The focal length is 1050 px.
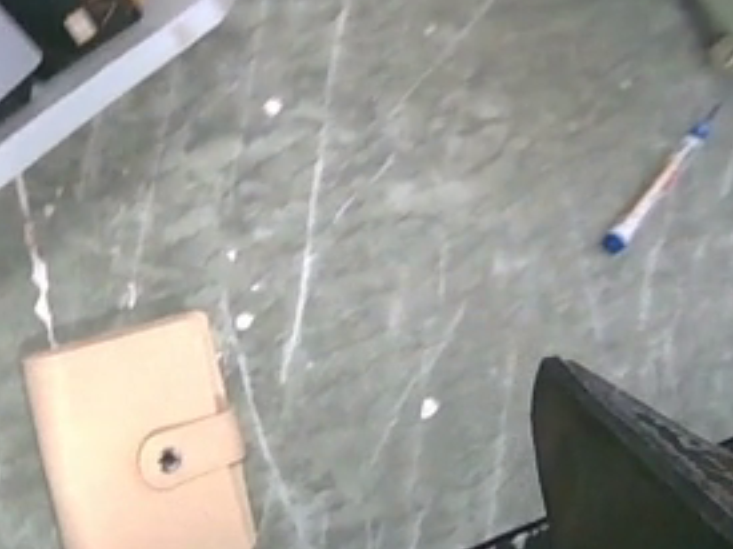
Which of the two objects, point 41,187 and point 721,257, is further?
point 721,257

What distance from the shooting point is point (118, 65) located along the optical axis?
1.110 feet

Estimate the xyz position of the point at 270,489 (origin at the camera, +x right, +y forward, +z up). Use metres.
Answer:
(-0.042, 0.453, -0.093)

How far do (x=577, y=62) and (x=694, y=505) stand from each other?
482mm

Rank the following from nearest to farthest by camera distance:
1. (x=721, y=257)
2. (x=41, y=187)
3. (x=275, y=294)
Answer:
(x=41, y=187) → (x=275, y=294) → (x=721, y=257)

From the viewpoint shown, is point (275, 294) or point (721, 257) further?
point (721, 257)

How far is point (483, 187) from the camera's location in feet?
1.720

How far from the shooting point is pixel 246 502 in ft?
1.412

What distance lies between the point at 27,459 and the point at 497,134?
276 mm

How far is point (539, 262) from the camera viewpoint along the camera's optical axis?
54.3 cm

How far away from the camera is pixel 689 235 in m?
0.608

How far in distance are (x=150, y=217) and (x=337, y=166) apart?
0.311ft

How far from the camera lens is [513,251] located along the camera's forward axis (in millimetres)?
533

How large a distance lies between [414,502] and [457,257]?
119 mm

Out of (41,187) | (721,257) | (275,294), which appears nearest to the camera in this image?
(41,187)

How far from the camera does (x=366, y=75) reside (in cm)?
48.7

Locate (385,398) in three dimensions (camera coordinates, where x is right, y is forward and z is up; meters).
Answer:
(0.008, 0.488, -0.057)

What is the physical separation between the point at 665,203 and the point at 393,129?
0.188m

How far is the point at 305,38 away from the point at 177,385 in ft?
0.550

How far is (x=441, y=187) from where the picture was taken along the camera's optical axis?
509 mm

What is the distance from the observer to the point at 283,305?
1.505 ft

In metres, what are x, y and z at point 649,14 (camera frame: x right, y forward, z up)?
(0.158, 0.595, 0.146)
